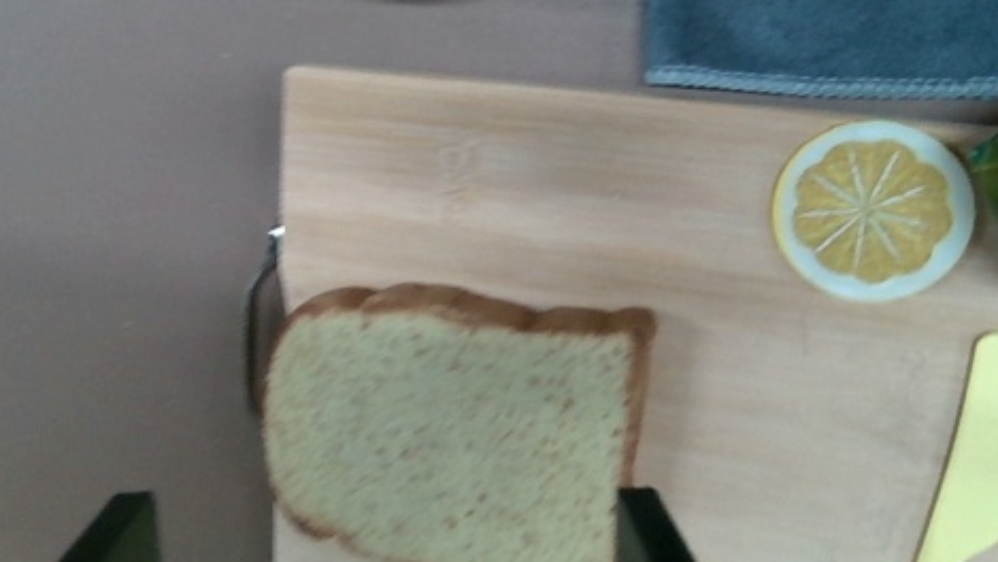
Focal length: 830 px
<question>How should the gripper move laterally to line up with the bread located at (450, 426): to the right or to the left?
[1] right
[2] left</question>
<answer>[1]</answer>
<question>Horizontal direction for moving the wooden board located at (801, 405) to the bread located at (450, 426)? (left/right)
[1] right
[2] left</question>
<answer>[2]</answer>
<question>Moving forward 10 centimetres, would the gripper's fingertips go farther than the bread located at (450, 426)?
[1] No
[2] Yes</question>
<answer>[1]</answer>
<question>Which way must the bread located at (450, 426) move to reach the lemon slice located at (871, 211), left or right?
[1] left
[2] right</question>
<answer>[2]</answer>
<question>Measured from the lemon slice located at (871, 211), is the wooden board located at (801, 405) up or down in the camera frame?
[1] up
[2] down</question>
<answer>[2]</answer>
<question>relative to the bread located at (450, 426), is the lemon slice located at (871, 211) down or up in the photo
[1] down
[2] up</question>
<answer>[2]</answer>
